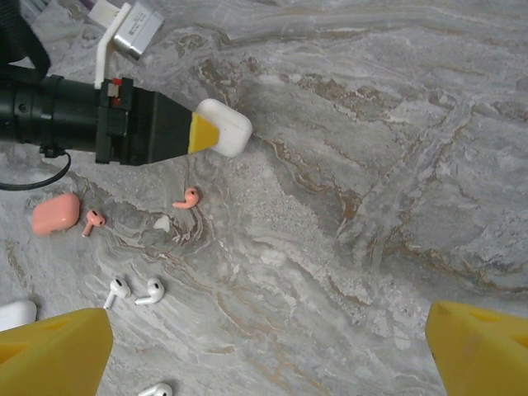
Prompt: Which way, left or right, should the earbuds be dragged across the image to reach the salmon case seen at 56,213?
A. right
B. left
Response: B

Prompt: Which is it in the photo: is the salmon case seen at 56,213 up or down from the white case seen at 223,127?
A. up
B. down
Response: B

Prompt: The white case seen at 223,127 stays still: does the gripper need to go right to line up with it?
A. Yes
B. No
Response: B

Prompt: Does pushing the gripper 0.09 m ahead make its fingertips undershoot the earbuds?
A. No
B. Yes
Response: B

